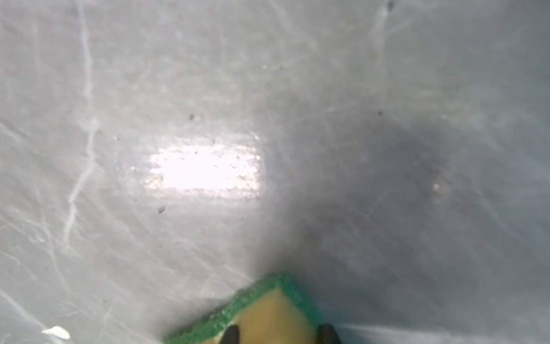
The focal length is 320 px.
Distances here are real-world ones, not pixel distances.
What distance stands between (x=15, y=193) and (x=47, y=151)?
24mm

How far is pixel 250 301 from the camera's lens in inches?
3.95

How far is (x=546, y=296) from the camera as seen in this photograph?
0.275 feet

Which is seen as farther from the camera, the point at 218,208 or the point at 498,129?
the point at 218,208

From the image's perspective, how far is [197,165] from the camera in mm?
87

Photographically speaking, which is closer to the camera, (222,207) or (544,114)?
(544,114)

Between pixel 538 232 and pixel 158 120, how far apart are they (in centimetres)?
9.8

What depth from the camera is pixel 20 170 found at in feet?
0.33

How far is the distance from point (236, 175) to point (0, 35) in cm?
6.9

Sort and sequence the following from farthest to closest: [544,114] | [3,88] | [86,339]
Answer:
1. [86,339]
2. [3,88]
3. [544,114]

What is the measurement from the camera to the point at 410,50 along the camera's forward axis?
0.06m

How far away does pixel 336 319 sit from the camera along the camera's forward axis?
102 mm

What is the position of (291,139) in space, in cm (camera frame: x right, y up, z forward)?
(0.4, 0.8, 7.8)

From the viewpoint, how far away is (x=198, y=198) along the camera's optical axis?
9.2 cm

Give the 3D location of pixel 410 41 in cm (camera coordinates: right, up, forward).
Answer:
(2.8, 2.5, 6.4)

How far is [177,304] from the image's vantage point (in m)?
0.11

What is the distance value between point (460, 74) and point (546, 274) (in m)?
0.06

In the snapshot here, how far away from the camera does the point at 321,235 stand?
89 mm

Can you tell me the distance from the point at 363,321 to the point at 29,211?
0.11 meters

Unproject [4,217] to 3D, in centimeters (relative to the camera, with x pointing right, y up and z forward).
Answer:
(-9.4, -1.5, 11.2)

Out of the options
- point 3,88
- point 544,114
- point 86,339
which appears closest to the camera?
point 544,114

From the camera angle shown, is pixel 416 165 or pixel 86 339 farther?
pixel 86 339

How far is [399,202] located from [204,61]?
5.8 cm
